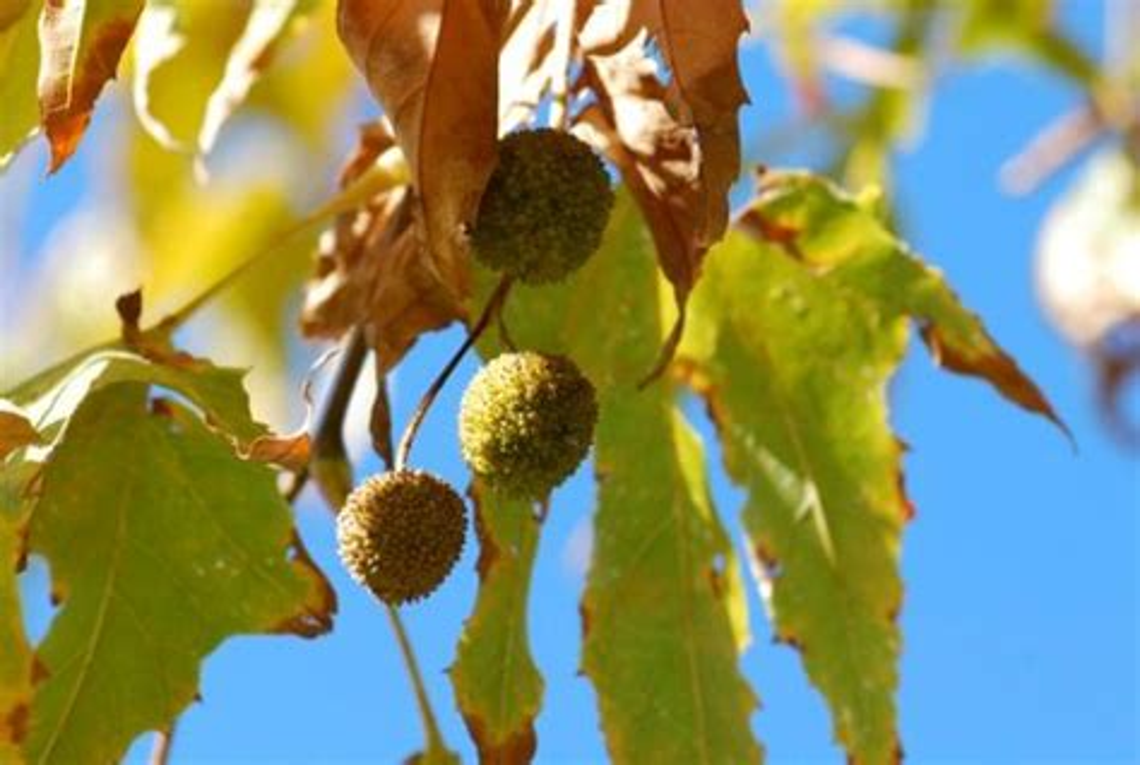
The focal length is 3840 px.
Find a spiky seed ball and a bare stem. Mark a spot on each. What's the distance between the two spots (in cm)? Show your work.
Spiky seed ball: at (542, 208), depth ≈ 64.5 cm
Bare stem: at (450, 369), depth ≈ 66.9 cm
Difference across the image ≈ 3.1 cm
Depth difference = 66.9 - 64.5 = 2.4 cm
Total distance = sqrt(difference across the image^2 + depth difference^2) = sqrt(3.1^2 + 2.4^2) = 3.9 cm
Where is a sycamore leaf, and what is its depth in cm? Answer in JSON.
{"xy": [886, 277], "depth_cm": 76.0}
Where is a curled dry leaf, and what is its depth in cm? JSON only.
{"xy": [650, 167], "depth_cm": 66.8}
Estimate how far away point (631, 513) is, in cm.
74.1
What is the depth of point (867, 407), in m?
0.758
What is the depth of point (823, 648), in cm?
73.5
